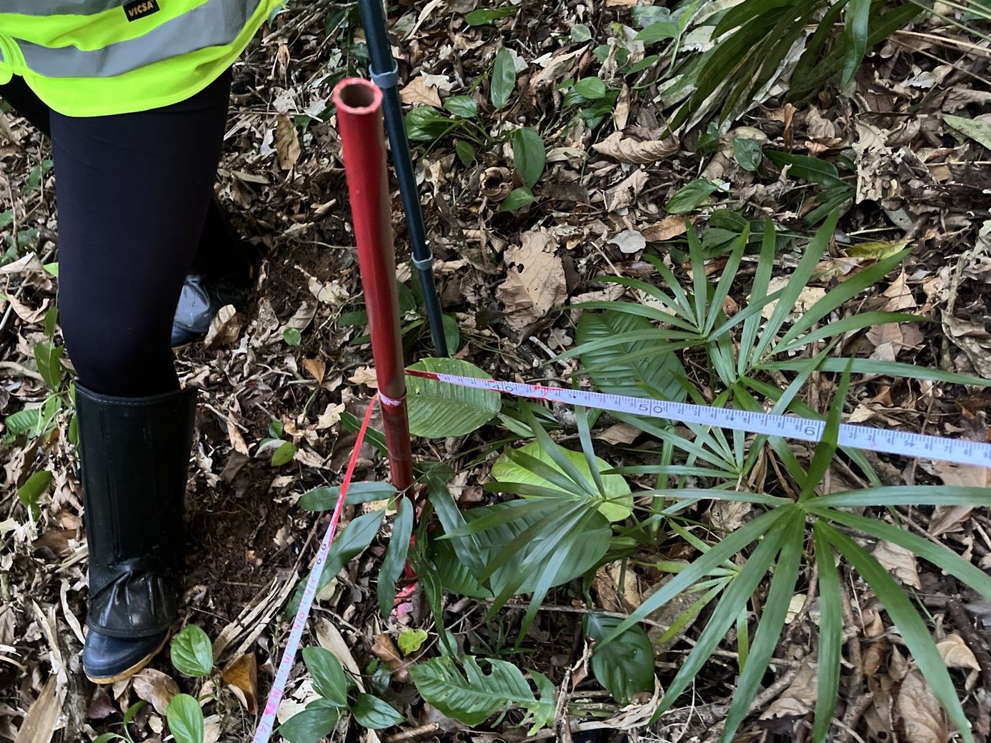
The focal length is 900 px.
- Range to the black legging located at (130, 230)?
- 1003 mm
- Estimate depth: the point at (349, 330).
- 1478 mm
- I want to know how far the black rubber boot located at (131, 524) is from the black legging located at (130, 230).
- 409 mm
- distance from camera to the black rubber boot located at (131, 524)?
- 1193 mm
- Compute the depth of the point at (314, 223) in camera coordinates.
- 1641 mm
- How much distance separates the camera from the point at (184, 181)?
- 1018 mm
- How long would a straight line from the point at (349, 330) to the point at (314, 223) be?
- 273 mm
- Determine the distance from the point at (184, 181) to the point at (856, 634).
- 898 mm
